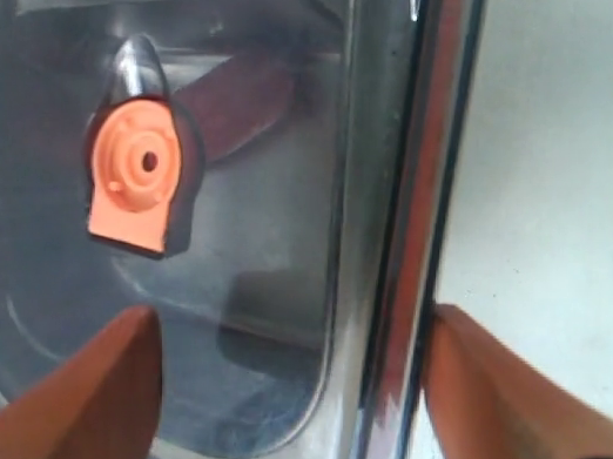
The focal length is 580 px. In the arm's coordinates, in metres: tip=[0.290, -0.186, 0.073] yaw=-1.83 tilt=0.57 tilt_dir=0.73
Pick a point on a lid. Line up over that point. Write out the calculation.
Lid: at (264, 251)
Going straight down, the gripper lands at: (405, 281)
Gap right in the image ≈ -0.052 m
Gap up in the image ≈ 0.007 m
Image right, in the arm's axes = (cos(yaw), sin(yaw)) = (cos(-1.83), sin(-1.83)) = (-0.256, -0.967)
Image up, in the arm's axes = (-sin(yaw), cos(yaw)) = (0.967, -0.256)
Move = gap right × image right + gap up × image up = -0.052 × (-0.256, -0.967) + 0.007 × (0.967, -0.256) = (0.020, 0.048) m
Target = tip + move = (0.290, -0.186) + (0.020, 0.048) = (0.310, -0.138) m
Length of the move = √(0.020² + 0.048²) = 0.052 m
Lined up before moving (within 0.02 m)? 0.052 ≥ 0.02, so no
